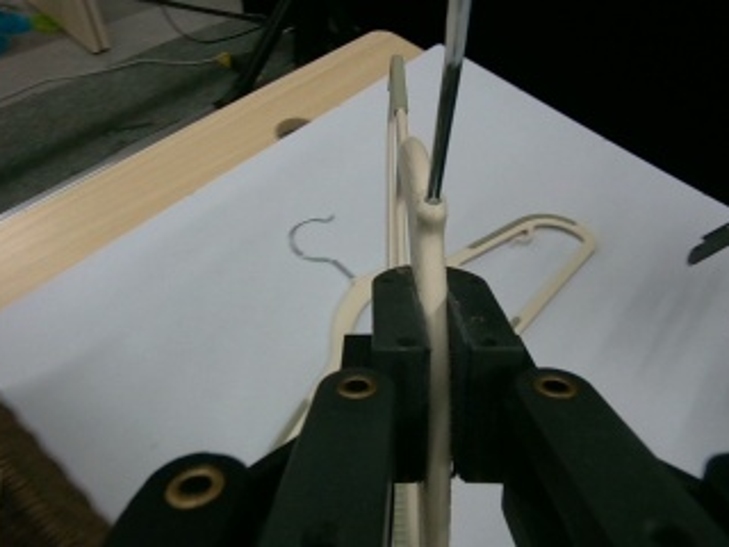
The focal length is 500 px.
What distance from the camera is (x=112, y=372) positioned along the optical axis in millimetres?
360

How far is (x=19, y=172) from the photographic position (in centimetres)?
132.4

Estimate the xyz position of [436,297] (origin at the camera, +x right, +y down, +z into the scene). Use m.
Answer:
(0.014, 0.005, 0.096)

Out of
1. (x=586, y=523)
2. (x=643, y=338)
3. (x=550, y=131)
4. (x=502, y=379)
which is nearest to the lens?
(x=586, y=523)

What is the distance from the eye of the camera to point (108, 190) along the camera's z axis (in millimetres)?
486

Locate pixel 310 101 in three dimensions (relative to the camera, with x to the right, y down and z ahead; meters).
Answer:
(-0.063, -0.204, 0.589)

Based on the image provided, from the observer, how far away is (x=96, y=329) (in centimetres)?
37.9

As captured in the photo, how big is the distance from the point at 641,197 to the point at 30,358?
57.9cm

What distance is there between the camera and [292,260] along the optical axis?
431mm

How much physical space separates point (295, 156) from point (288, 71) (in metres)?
1.292

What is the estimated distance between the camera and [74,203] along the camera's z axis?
473 mm

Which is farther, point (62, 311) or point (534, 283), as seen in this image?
point (534, 283)

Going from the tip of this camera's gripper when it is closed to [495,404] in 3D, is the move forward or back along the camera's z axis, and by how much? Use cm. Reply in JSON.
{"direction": "back", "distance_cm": 3.5}

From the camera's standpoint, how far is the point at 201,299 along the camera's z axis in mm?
402

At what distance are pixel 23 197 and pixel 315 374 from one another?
49.65 inches

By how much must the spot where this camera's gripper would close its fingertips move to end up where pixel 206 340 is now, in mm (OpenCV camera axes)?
(-134, 44, 268)

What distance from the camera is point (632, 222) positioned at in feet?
1.638

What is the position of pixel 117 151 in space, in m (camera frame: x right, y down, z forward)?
(-0.690, -0.341, 1.408)

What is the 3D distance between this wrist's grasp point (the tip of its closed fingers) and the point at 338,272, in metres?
0.318

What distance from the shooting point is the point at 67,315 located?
0.383 meters

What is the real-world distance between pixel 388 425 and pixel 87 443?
1.111 ft

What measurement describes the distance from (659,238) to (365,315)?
31.9 cm

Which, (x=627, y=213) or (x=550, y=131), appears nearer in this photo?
(x=627, y=213)

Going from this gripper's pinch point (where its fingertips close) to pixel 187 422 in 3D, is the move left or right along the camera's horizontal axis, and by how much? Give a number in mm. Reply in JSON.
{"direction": "left", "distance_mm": 135}

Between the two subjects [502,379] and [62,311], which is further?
[62,311]

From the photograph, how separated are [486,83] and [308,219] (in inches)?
12.37

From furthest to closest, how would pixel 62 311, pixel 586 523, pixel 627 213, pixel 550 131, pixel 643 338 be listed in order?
1. pixel 550 131
2. pixel 627 213
3. pixel 643 338
4. pixel 62 311
5. pixel 586 523
